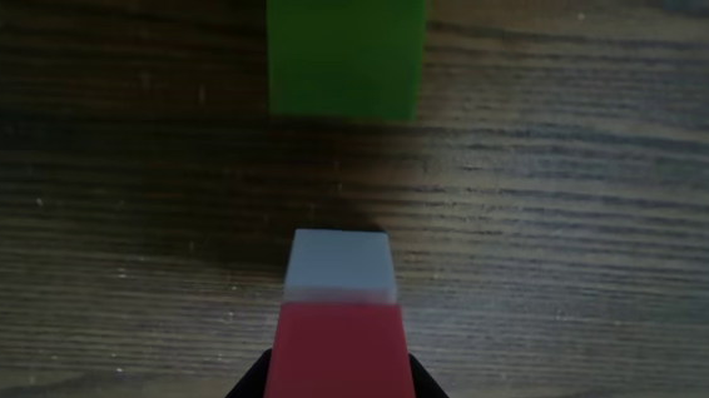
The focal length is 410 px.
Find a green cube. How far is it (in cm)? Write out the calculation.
Position in the image: (345, 56)
Endpoints: (268, 60), (421, 60)
Size in the image = 421 - 268 = 153 px
Actual size: about 2.5 cm
Depth = focal length * actual size / size in the image = 410 * 2.5 / 153 = 6.7 cm
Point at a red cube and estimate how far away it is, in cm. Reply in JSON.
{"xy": [341, 363], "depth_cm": 7.8}
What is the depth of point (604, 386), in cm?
14.2
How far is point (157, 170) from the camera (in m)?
0.105
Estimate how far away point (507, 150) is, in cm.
10.2
